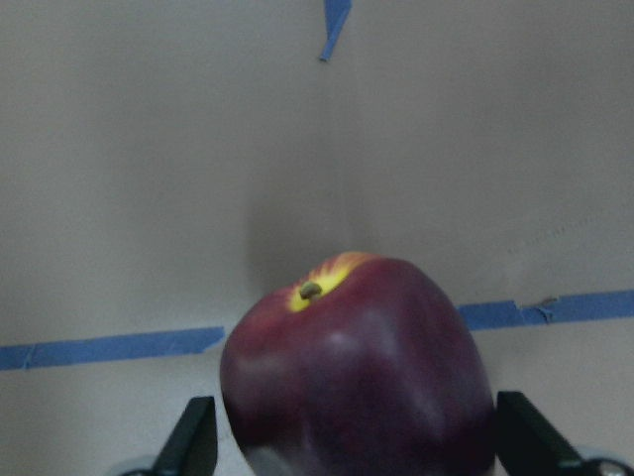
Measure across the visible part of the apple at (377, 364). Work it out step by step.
Actual size ~ 8.6 cm
Edges: (221, 364), (482, 364)
Size in pixels = 482 - 221 = 261 px
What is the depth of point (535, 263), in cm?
16.9
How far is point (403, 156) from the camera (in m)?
0.17
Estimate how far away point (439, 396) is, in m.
0.13
